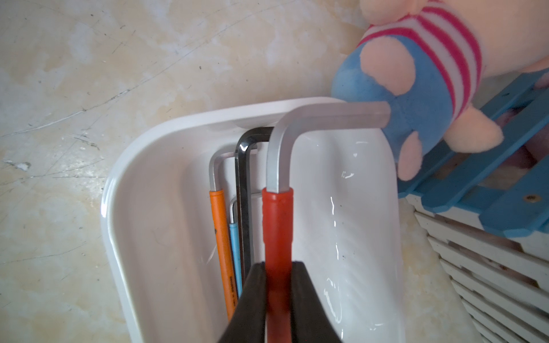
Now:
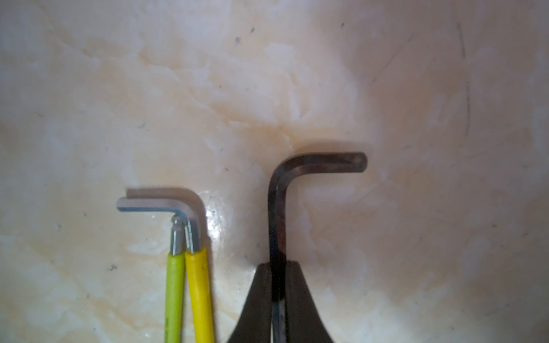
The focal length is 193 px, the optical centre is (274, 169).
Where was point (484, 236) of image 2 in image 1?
[85, 24]
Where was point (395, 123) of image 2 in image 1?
out of view
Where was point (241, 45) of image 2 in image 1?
out of view
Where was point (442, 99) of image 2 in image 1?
out of view
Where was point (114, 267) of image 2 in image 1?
out of view
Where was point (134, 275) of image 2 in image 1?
out of view
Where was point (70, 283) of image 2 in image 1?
out of view
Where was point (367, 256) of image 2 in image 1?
out of view
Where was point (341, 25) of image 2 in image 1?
out of view
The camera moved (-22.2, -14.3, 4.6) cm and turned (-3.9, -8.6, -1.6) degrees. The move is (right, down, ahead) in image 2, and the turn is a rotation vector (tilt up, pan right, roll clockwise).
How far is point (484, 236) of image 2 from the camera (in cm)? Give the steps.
Same point in image 1: (85, 24)
Lens distortion: small, but non-square pixels can throw off triangulation
Depth ≈ 10.2 cm
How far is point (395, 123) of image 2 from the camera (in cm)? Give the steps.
Same point in image 1: out of view, so can't triangulate
Depth ≈ 8.9 cm
